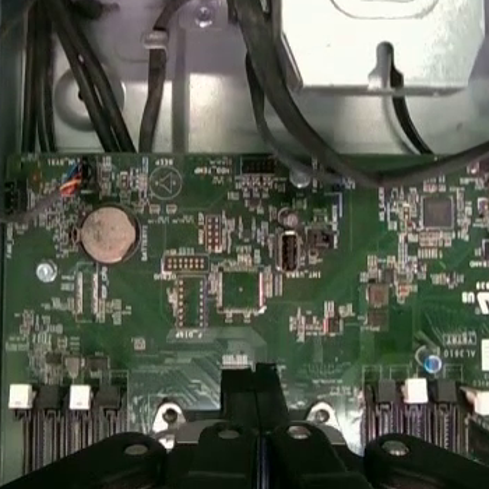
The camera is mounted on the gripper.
Is the coin battery's width bigger than 2 inches? No.
